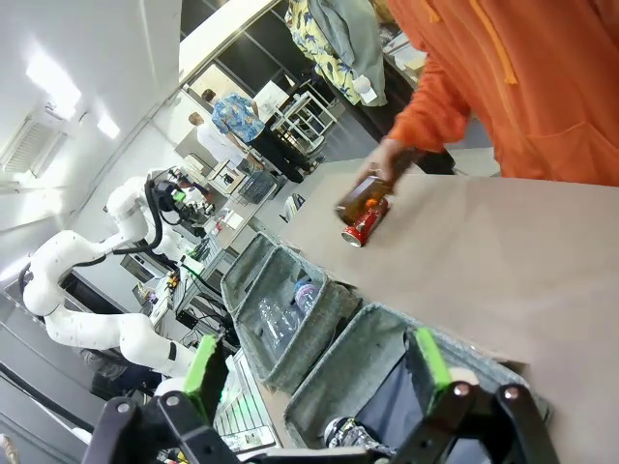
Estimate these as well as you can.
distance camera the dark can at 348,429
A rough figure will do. approx. 39 cm
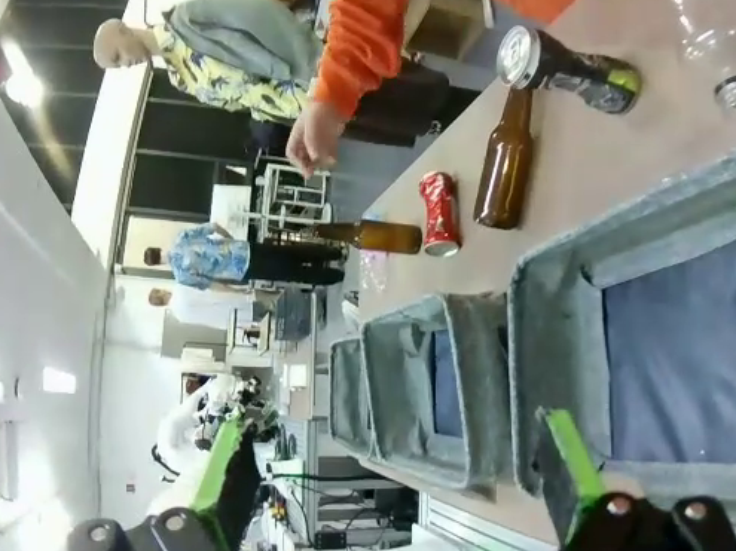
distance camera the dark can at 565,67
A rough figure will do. approx. 41 cm
